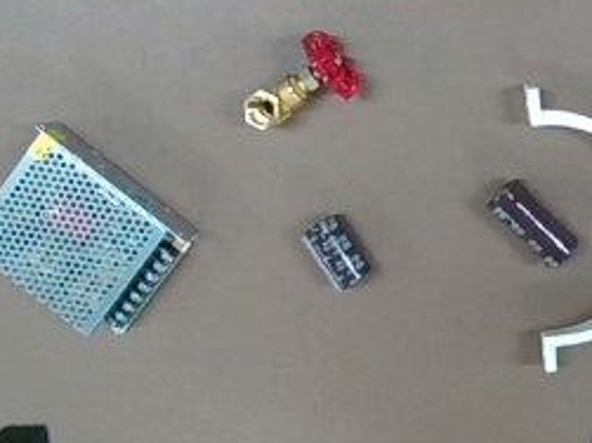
The real-world width of the meshed power supply is close to 13 cm.
